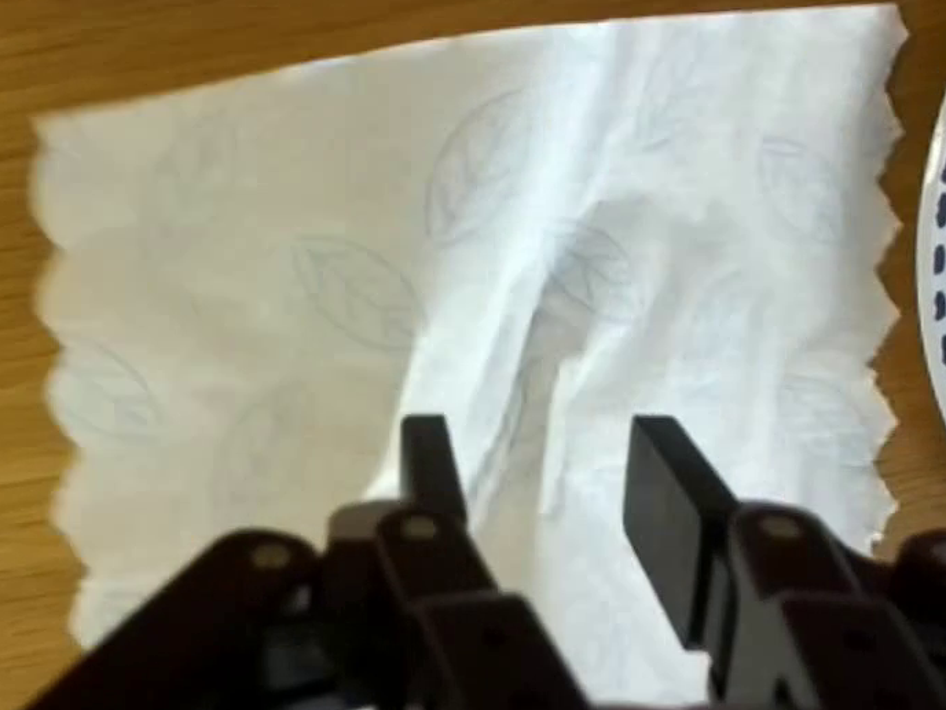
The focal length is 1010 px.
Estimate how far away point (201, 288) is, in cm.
27.9
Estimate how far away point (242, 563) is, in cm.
11.7
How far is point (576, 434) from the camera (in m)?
0.288
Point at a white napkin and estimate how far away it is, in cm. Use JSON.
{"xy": [525, 230], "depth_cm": 27.7}
